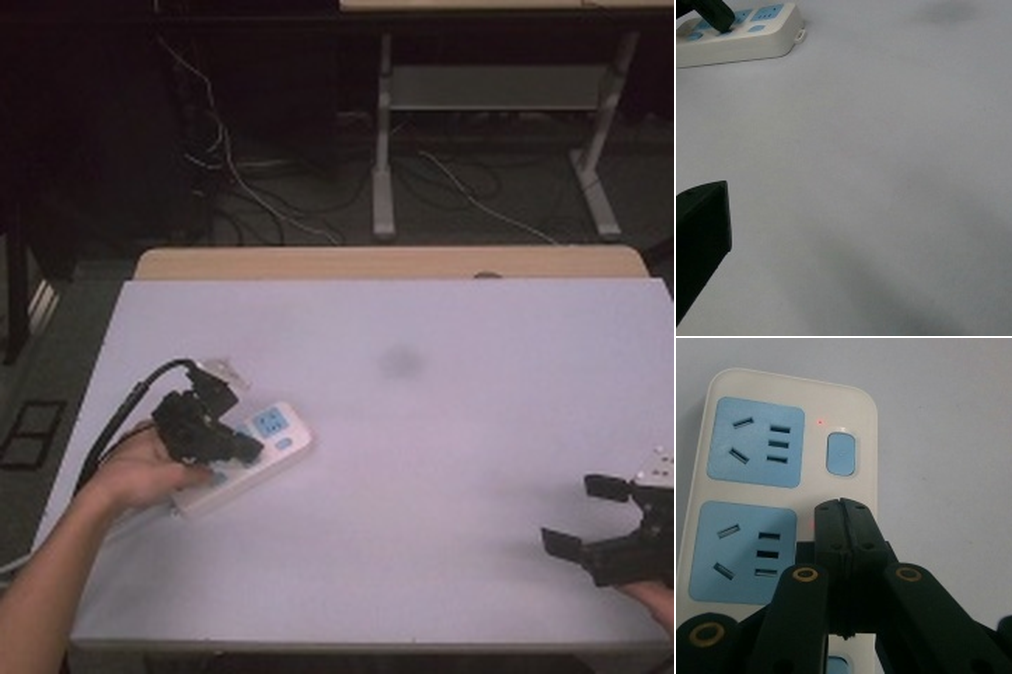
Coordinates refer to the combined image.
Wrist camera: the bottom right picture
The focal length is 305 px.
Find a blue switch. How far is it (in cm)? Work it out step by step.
Position in the image: (841, 455)
Opposite edges: (840, 432), (840, 476)
Apparent size = 476 - 432 = 44 px
Actual size ≈ 1.9 cm
Depth = focal length * actual size / apparent size = 305 * 1.9 / 44 = 13.2 cm
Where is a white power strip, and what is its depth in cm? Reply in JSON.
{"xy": [725, 485], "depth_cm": 11.1}
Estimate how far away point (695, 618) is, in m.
0.061
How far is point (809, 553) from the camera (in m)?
0.092
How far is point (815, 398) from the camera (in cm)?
12.8
